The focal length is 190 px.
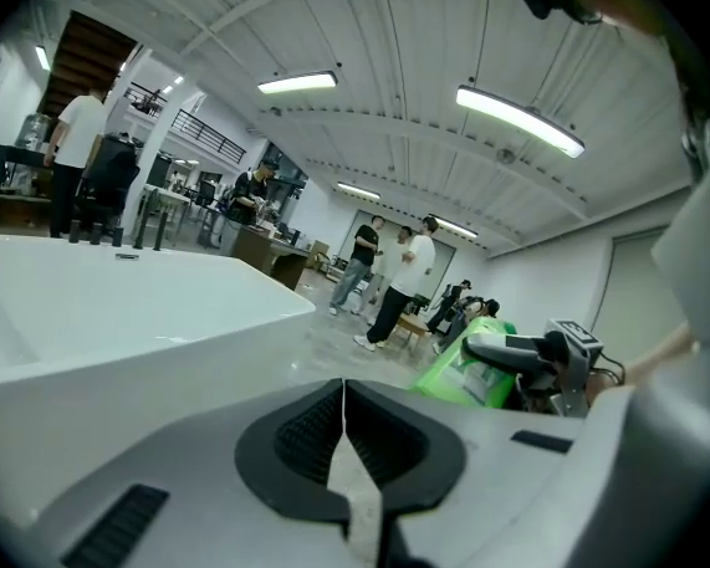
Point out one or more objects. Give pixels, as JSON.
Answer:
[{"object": "bottle", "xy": [468, 363]}]

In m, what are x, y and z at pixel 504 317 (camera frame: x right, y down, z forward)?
(3.030, 0.663, 3.277)

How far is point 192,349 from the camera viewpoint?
0.35 m

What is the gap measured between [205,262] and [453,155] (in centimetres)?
327.7

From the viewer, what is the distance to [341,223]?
5.08 metres

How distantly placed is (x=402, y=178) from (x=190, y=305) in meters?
4.32

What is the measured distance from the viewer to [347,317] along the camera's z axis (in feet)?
10.12

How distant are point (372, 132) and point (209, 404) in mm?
3662

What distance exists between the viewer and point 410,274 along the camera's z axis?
207.2 cm

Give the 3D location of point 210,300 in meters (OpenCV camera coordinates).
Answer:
(-0.509, 0.056, 0.558)

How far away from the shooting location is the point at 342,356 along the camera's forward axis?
1802mm

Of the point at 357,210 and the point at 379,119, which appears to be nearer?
the point at 379,119

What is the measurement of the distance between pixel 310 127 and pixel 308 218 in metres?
2.62

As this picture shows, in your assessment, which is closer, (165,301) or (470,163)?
(165,301)

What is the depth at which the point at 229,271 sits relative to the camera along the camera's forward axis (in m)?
0.91

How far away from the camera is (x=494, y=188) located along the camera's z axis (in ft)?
8.31

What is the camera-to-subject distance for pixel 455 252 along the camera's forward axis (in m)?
4.98

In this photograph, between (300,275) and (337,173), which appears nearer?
(300,275)
